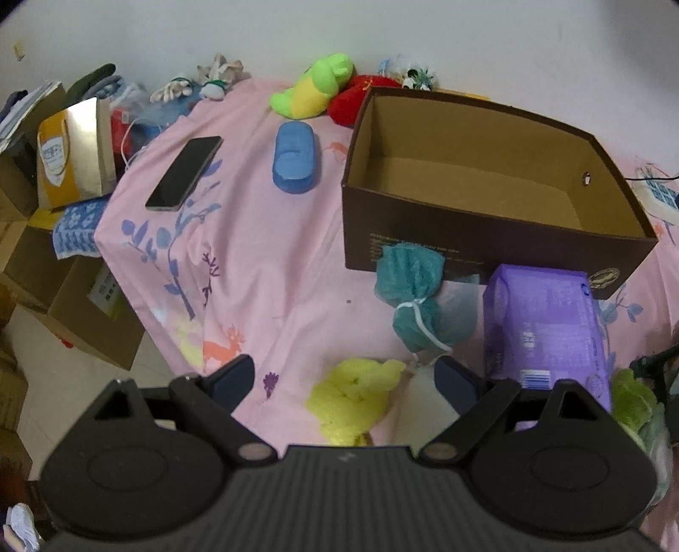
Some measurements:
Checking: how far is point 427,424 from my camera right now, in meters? 0.235
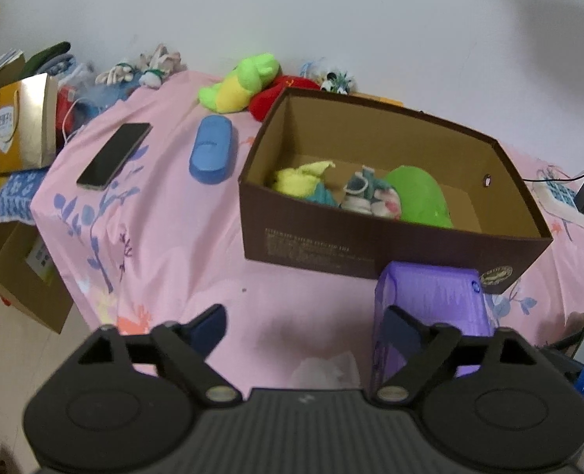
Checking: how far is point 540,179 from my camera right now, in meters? 0.446
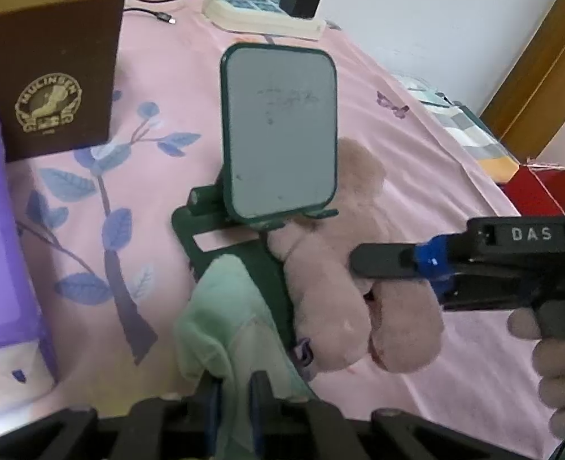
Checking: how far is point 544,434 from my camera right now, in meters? 0.247
